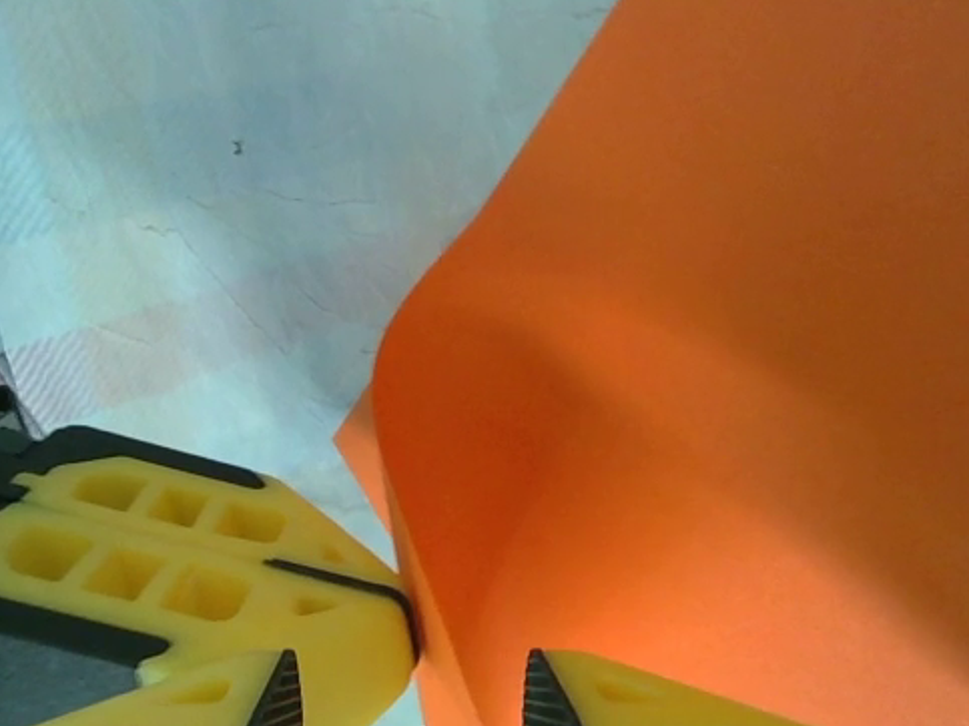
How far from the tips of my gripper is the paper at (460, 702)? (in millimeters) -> 35 millimeters
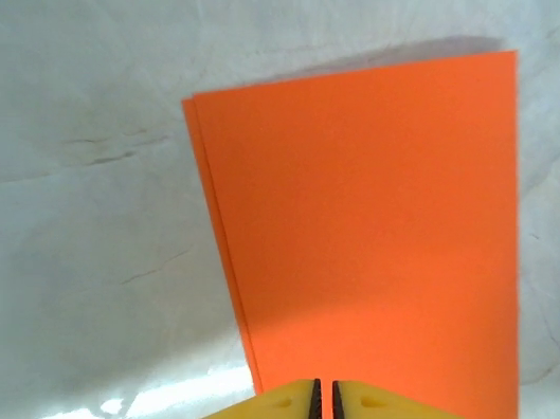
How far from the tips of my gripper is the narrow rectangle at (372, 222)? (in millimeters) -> 50 millimeters
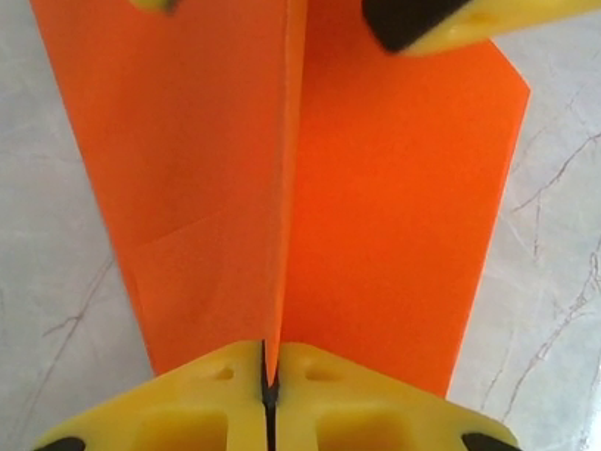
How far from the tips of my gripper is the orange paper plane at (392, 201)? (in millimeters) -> 50 millimeters
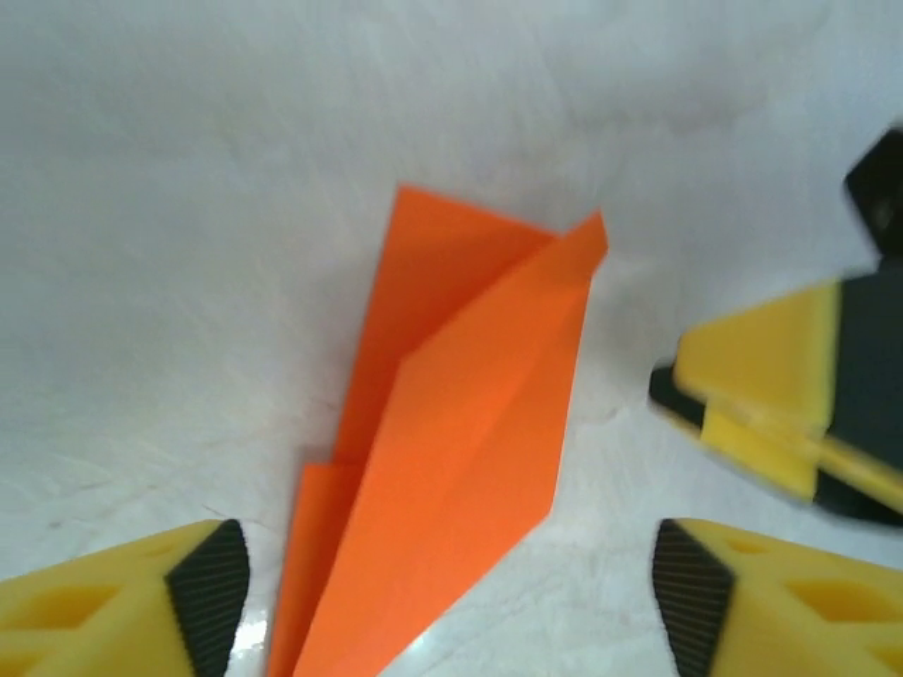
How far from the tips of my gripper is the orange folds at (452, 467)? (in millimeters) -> 97 millimeters
